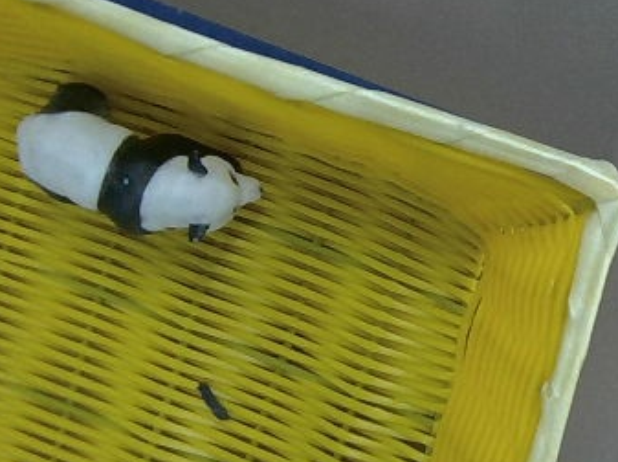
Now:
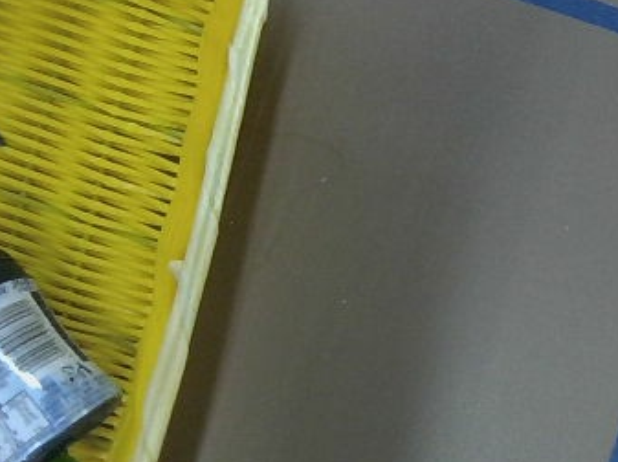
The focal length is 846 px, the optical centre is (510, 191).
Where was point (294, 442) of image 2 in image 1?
out of view
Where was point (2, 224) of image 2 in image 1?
out of view
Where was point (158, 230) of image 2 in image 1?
out of view
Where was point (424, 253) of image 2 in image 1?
out of view
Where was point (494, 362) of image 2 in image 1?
out of view
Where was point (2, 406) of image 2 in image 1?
out of view
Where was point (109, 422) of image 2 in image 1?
out of view
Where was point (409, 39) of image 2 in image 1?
out of view
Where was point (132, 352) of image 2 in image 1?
out of view
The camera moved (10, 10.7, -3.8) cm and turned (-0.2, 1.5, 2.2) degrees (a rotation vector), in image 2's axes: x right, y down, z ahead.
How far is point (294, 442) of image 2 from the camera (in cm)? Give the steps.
Match in image 1: out of view, so can't triangulate
Depth ≈ 36.1 cm
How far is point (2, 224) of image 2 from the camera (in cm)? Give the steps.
Match in image 1: out of view, so can't triangulate
Depth ≈ 35.3 cm
